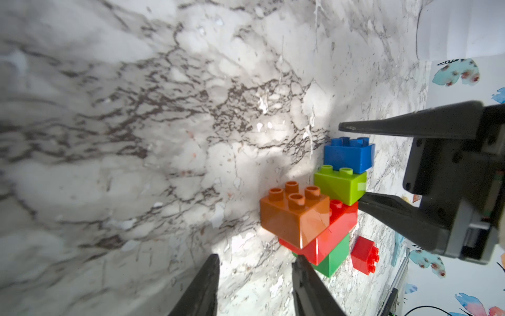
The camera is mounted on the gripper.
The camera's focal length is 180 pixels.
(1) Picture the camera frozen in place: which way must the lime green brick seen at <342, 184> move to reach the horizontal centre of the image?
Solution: Left.
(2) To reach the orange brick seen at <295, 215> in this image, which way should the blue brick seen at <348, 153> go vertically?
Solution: Down.
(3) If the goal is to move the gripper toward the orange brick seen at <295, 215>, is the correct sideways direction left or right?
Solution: Right.
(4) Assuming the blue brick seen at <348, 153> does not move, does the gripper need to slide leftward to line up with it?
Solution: No.
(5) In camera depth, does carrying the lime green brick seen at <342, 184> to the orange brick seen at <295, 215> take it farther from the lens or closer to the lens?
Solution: Closer.
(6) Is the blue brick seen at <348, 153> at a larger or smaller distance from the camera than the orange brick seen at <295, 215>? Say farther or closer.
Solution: Farther.
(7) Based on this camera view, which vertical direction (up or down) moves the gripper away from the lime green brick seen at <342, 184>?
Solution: Down.
